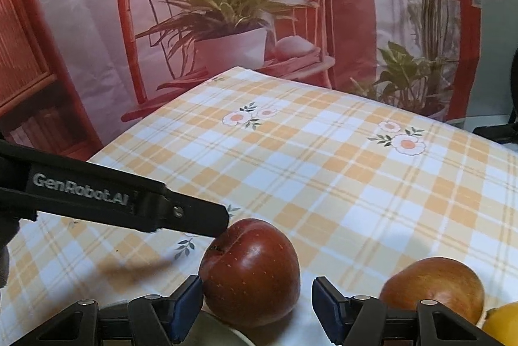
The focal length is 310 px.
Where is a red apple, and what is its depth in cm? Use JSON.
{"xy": [250, 266], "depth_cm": 13.2}
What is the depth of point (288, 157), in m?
0.312
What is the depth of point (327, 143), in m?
0.319
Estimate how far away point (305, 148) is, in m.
0.319
